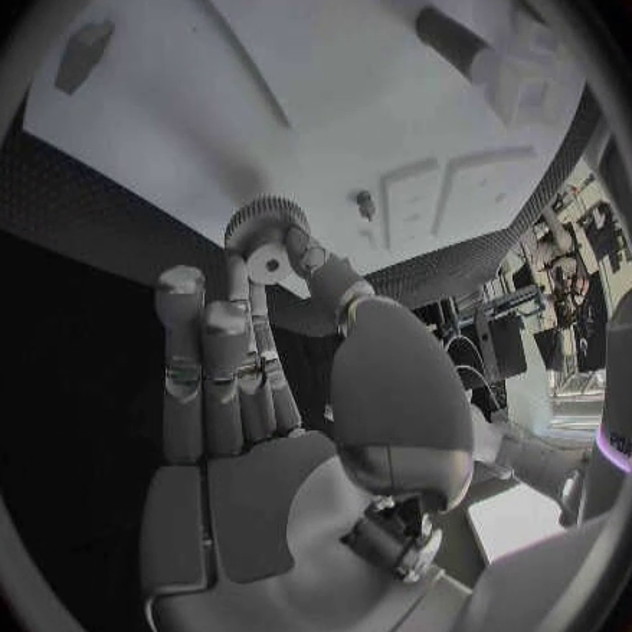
is the spot at column 377, row 228 behind the small toothed gear seen at column 268, row 245 depth-wise

Yep

Give me the depth of the spot at column 192, row 242. A rough figure will do.

Approx. 16 cm

Determine whether the spot at column 462, row 261 is positioned at a distance of less than 18 cm from the camera.

Nope

Taking 5 cm as the threshold, is the spot at column 150, row 203 beyond it from the camera?

Yep

I want to know how far the spot at column 434, row 285 is from the camera. A rough figure will do.

Approx. 45 cm

what is distance of the spot at column 233, row 408 to the camera
A rough figure will do.

Approx. 8 cm

What's the length of the vector from the small toothed gear seen at column 268, row 245 to the spot at column 462, row 261? A rough figure will do.

Approx. 40 cm

What distance is the spot at column 277, row 118 from the camera at? A rough figure will do.

Approx. 9 cm

